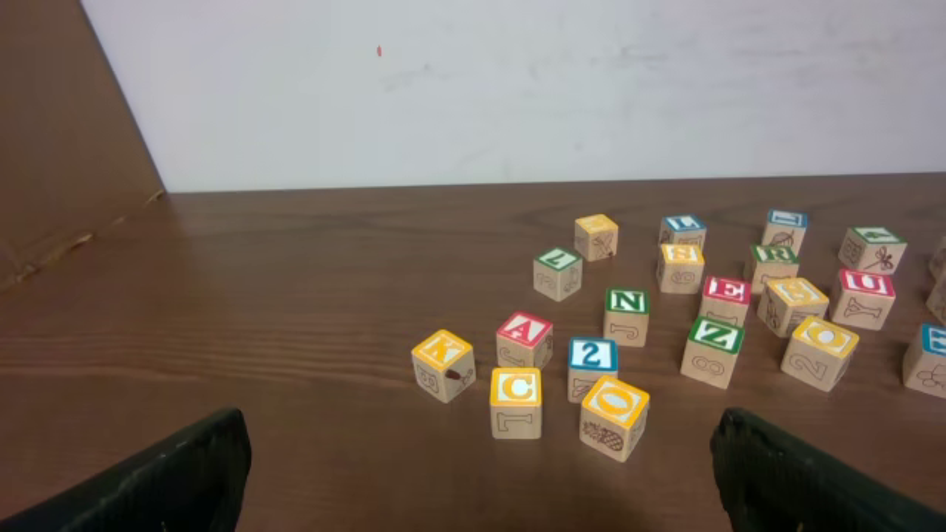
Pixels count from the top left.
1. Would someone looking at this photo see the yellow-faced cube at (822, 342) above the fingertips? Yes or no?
yes
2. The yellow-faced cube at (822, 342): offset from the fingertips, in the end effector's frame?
8.5 in to the right / 3.9 in down / 6.9 in forward
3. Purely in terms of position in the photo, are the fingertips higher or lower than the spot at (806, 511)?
higher
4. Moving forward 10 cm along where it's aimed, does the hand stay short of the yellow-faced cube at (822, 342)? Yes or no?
yes
